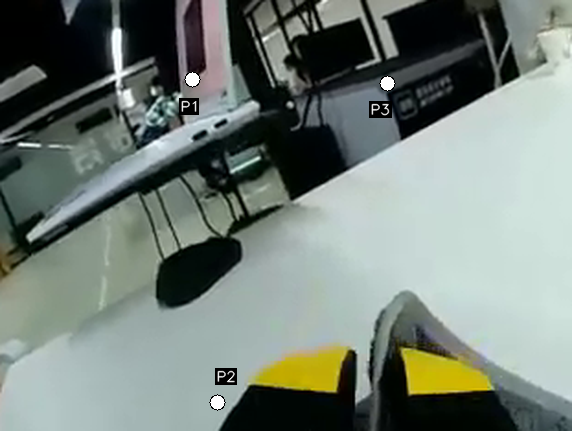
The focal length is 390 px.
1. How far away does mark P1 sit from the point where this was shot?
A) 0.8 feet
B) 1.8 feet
B) 1.8 feet
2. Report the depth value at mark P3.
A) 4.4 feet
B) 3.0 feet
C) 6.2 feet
C) 6.2 feet
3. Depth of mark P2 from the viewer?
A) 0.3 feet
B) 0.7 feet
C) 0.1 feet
B) 0.7 feet
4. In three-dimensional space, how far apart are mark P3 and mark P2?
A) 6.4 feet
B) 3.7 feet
A) 6.4 feet
